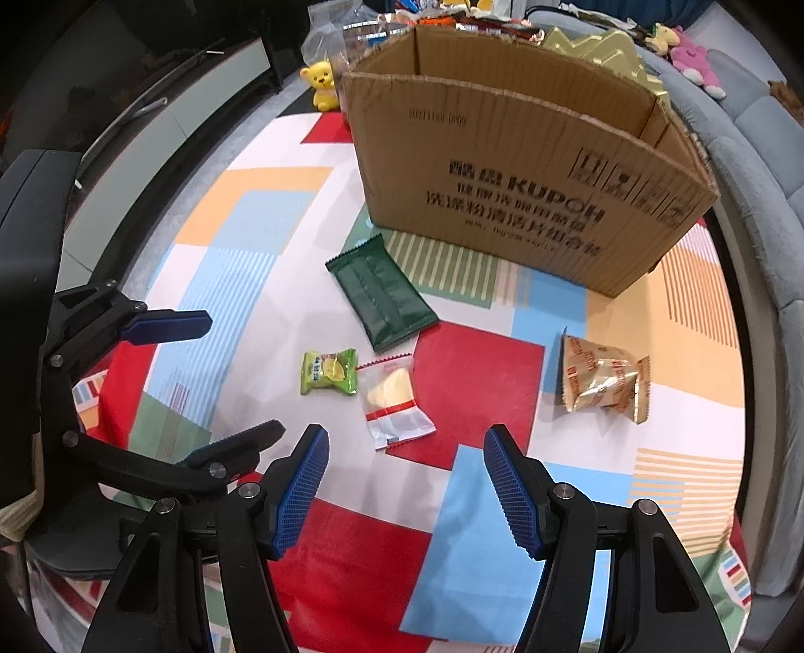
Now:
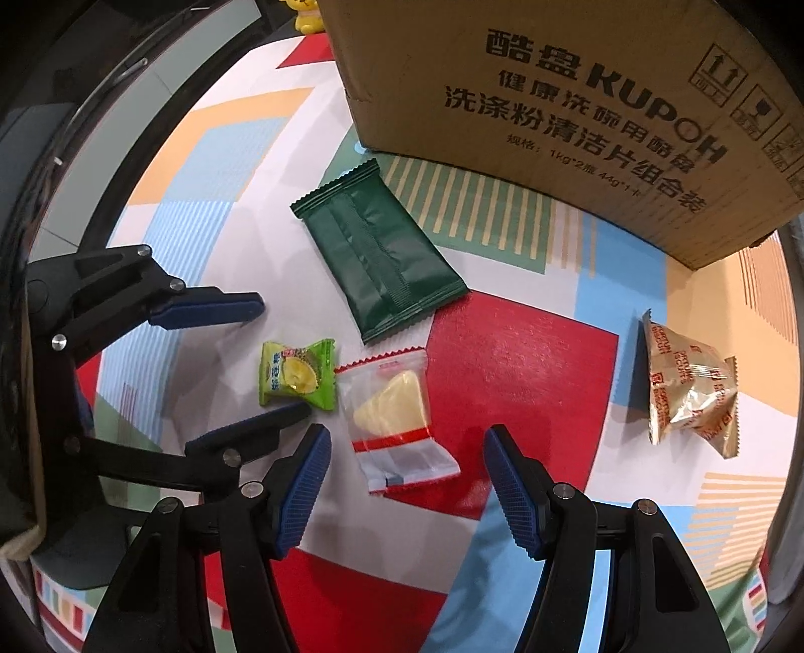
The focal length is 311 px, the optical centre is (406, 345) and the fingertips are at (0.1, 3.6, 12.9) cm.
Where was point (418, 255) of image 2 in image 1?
[409, 299]
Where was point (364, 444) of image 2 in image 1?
[373, 414]
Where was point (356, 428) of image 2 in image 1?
[368, 403]
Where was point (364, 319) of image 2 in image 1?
[374, 337]
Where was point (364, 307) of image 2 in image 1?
[375, 330]
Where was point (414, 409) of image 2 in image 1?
[406, 391]
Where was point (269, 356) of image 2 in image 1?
[311, 359]
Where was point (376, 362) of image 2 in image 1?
[382, 363]
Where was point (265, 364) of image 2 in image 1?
[307, 365]
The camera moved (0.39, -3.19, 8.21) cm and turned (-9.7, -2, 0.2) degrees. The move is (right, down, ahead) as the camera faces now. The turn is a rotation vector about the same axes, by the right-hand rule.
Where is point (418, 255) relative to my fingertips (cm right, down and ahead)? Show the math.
In image 1: (409, 299)
Lens distortion: too large to triangulate
Depth ≈ 14.0 cm
Right of the camera ≈ 0.6 cm
Down from the camera ≈ -4.2 cm
Offset = (right, down, depth) - fingertips = (0.6, -4.2, 14.0) - (0.1, 3.6, 12.9) = (0.5, -7.8, 1.1) cm
Between the fingers? no
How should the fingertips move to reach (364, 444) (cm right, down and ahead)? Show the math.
In image 1: (373, 414)
Lens distortion: small
Without the rotation = (373, 414) rotated by (9.7, 2, -0.2) degrees = (385, 360)
Disparity in y = 360 - 444 = -84 px
Pixels from centre = 360 - 345 = 15 px
Depth = (focal length · move down - pixels from centre · move ahead) / disparity = (311 · (-3.19) - 15 · 8.21) / (-84) = (-992.09 - 123.15) / (-84) = -1115.24 / (-84) = 13.3 cm
Right of the camera ≈ -1.9 cm
Down from the camera ≈ 4.4 cm
Offset = (right, down, depth) - fingertips = (-1.9, 4.4, 13.3) - (0.1, 3.6, 12.9) = (-2.0, 0.8, 0.4) cm
Between the fingers? maybe
